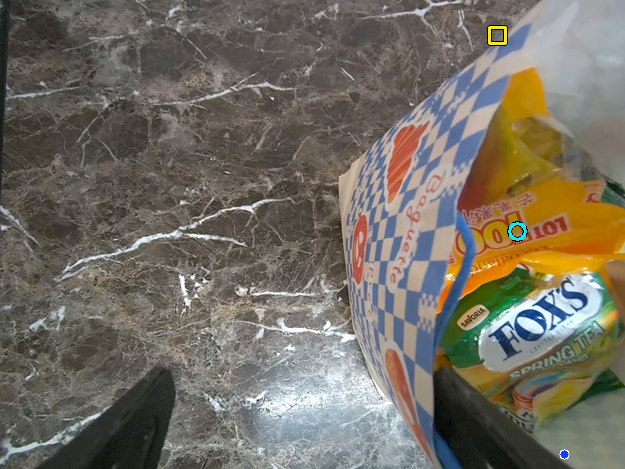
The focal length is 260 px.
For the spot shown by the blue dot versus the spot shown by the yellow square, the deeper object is the spot shown by the yellow square.
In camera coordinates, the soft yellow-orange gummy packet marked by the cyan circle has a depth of 191 millimeters.
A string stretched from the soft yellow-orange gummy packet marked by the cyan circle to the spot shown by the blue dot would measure 161 millimeters.
